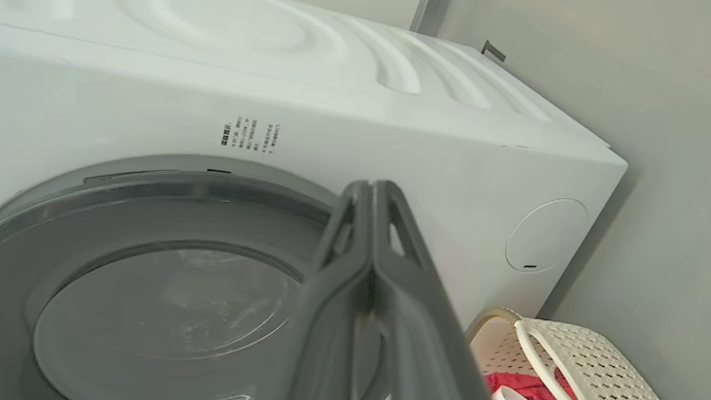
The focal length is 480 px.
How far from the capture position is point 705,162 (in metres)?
0.395

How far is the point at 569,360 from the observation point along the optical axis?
15.26 inches

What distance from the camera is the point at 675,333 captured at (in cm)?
41.9

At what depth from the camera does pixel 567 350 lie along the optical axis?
399 mm

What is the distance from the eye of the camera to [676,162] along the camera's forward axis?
0.416 metres
